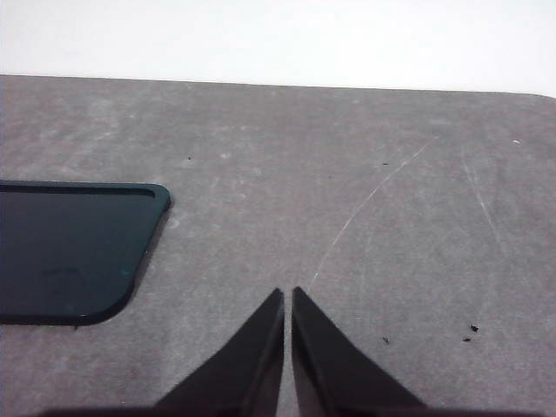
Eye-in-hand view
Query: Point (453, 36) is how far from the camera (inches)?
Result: 25.0
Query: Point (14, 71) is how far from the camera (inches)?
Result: 26.1
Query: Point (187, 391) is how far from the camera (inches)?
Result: 2.8
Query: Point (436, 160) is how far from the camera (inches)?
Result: 18.4
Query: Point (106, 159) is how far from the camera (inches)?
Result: 17.3
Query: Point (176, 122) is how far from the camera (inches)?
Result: 21.0
